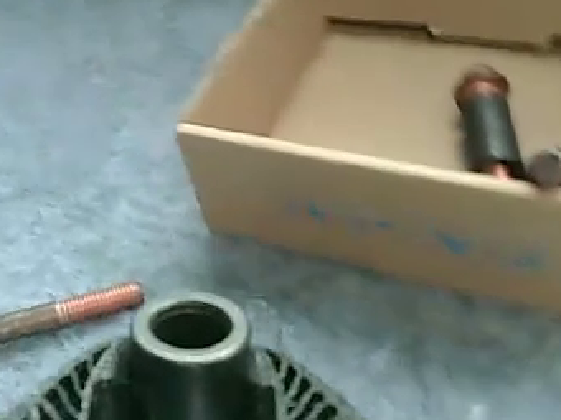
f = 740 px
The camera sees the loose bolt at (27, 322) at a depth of 9.9 inches.
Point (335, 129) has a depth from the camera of 12.0 inches.
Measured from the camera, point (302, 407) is 4.2 inches away.
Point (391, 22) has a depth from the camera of 13.4 inches.
